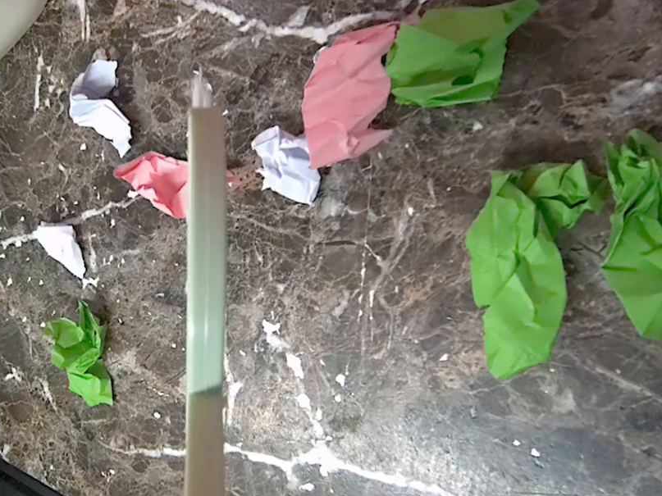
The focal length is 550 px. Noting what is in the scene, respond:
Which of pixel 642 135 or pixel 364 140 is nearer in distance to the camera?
pixel 642 135

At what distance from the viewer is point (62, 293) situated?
0.406 metres

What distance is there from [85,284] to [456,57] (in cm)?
29.0

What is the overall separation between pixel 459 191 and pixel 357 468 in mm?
146

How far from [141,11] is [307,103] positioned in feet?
0.519

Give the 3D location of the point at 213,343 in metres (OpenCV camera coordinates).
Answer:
(-0.022, 0.016, 0.098)

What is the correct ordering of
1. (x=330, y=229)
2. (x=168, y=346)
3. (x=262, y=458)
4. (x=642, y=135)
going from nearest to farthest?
1. (x=642, y=135)
2. (x=330, y=229)
3. (x=262, y=458)
4. (x=168, y=346)

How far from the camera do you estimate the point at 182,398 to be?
1.169ft

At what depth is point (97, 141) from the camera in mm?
380

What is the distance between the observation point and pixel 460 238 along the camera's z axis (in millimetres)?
283

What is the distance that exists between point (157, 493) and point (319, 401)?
15.5 centimetres

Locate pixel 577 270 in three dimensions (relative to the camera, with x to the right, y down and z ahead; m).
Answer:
(0.099, 0.010, 0.266)

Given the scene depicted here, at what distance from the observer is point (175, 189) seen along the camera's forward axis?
0.336m

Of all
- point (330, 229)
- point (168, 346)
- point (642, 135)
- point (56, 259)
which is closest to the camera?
point (642, 135)

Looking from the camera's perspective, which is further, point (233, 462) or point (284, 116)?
point (233, 462)

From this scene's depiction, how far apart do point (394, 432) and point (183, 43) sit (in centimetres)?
24.8

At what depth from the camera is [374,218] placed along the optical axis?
0.984 feet

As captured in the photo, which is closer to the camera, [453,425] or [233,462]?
[453,425]

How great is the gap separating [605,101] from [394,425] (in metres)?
0.164

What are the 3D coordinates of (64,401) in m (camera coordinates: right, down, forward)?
(-0.219, 0.118, 0.412)

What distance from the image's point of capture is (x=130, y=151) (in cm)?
36.6

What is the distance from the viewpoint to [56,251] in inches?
15.21

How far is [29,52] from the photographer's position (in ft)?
1.334
